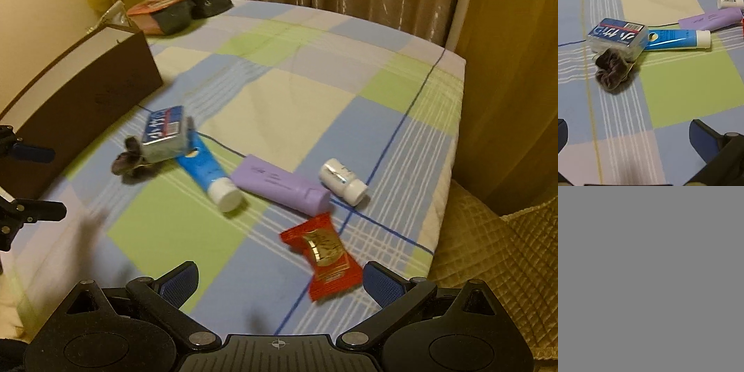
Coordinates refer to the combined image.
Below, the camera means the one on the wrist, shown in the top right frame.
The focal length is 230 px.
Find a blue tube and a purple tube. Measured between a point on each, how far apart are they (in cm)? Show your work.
Blue tube: at (678, 39), depth ~ 34.2 cm
Purple tube: at (710, 19), depth ~ 36.4 cm
Gap across the image ~ 7.4 cm
Depth gap = 36.4 - 34.2 = 2.2 cm
Distance = sqrt(gap across the image**2 + depth gap**2) = sqrt(7.4**2 + 2.2**2) = 7.7 cm
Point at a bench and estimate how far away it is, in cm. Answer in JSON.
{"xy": [695, 92], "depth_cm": 31.1}
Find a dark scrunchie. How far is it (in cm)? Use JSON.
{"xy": [613, 71], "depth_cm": 30.5}
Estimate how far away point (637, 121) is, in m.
0.29
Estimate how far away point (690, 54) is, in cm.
35.0
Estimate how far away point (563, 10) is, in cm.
42.9
